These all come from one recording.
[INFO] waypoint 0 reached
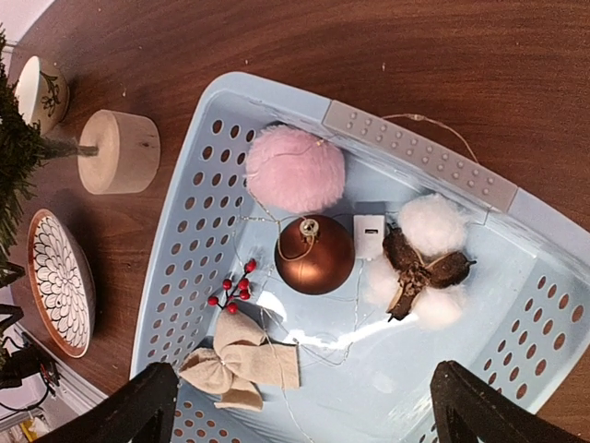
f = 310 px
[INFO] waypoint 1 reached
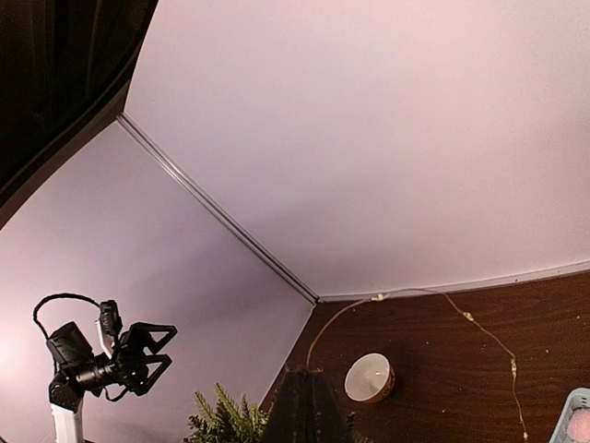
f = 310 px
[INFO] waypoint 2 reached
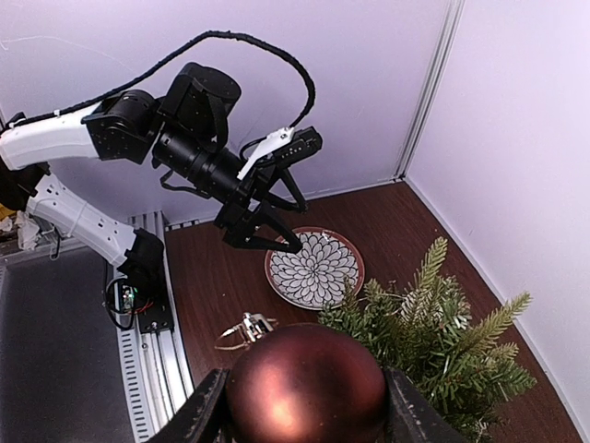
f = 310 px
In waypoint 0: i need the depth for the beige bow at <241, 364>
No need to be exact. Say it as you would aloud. Twenty-three centimetres
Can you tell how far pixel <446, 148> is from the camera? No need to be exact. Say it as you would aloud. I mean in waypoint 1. Forty-eight centimetres
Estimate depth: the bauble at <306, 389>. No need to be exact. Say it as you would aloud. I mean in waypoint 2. Seven centimetres
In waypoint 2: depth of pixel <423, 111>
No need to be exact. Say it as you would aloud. Seventy-nine centimetres
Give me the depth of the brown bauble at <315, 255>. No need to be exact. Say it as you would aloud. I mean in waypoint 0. Seventeen centimetres
